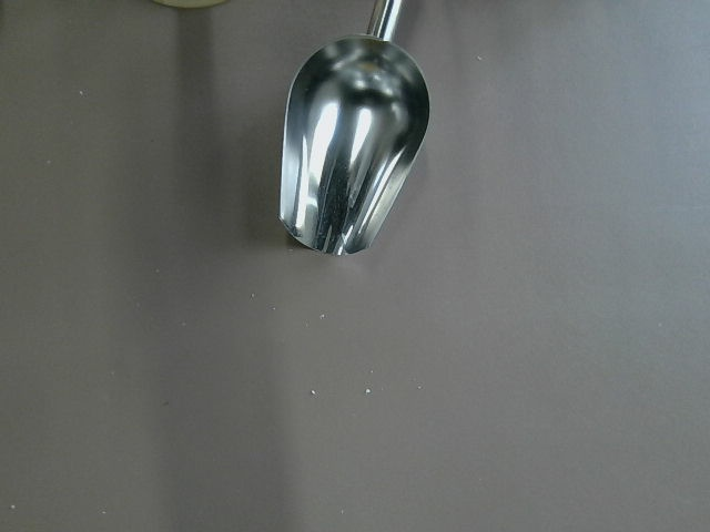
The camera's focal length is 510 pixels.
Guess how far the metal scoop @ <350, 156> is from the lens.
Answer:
From the look of it, the metal scoop @ <350, 156> is 360 mm from the camera.
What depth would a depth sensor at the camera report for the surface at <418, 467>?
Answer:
From the viewpoint of this photo, the surface at <418, 467> is 371 mm away.
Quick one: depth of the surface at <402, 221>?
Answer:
The range from the camera to the surface at <402, 221> is 383 mm.
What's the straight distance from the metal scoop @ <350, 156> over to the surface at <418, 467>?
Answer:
From the metal scoop @ <350, 156> to the surface at <418, 467> it is 228 mm.
